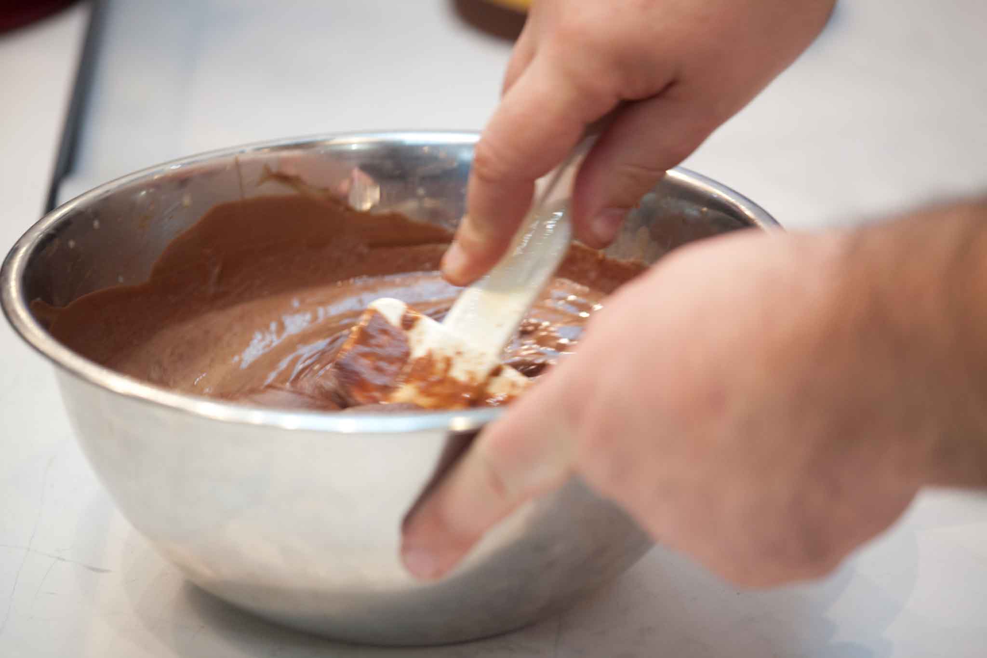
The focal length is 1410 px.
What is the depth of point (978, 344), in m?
0.324
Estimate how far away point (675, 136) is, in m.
0.499
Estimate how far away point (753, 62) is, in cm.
49.1
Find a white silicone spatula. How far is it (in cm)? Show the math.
Location: (467, 324)
Edge pixels: (362, 402), (587, 148)
Apparent span = sqrt((587 - 362)**2 + (402 - 148)**2) = 339 px
True span ~ 12.5 cm
Distance = focal length * true span / apparent span = 1410 * 12.5 / 339 = 52.0 cm
